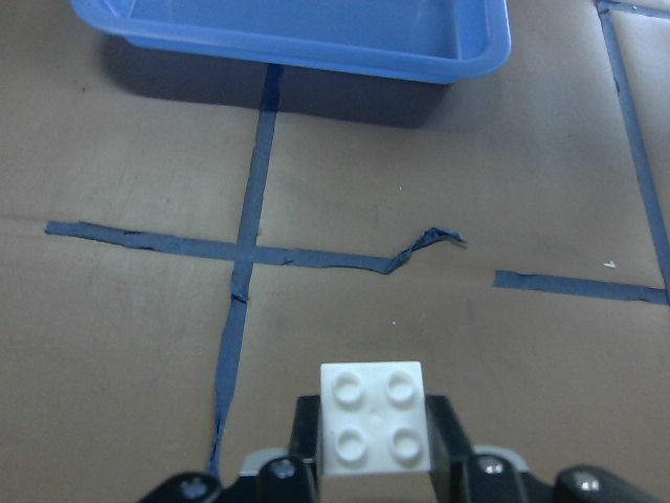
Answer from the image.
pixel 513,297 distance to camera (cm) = 26.2
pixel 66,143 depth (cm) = 27.2
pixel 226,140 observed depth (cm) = 28.4
